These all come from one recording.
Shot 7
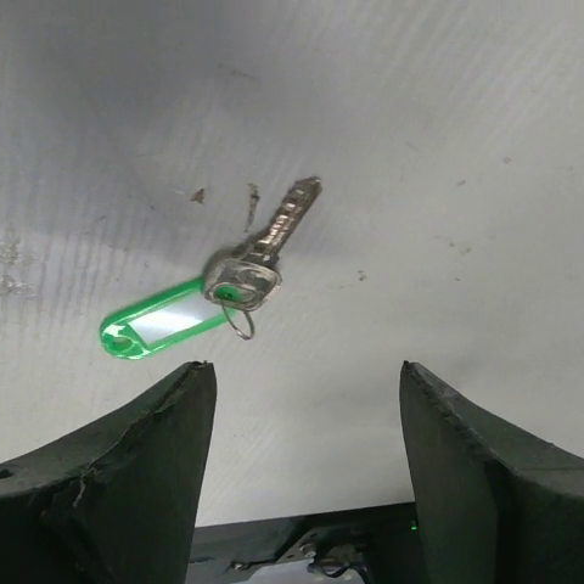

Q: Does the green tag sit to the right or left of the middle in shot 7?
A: left
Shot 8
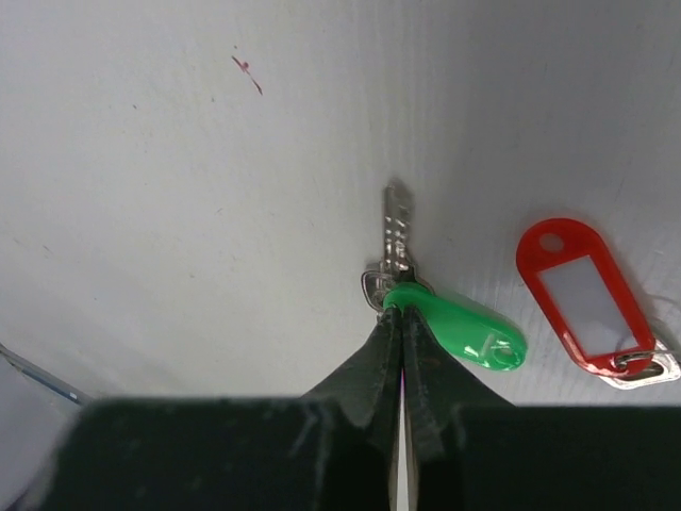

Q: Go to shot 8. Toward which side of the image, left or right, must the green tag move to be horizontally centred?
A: left
